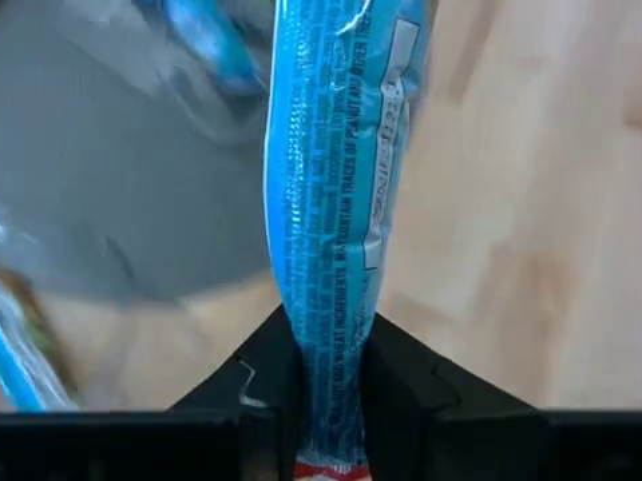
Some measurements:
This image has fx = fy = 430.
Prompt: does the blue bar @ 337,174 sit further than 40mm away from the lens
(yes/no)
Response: Yes.

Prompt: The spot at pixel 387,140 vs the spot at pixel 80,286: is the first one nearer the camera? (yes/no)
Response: Yes.

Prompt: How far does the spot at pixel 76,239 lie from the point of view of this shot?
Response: Its depth is about 267mm.

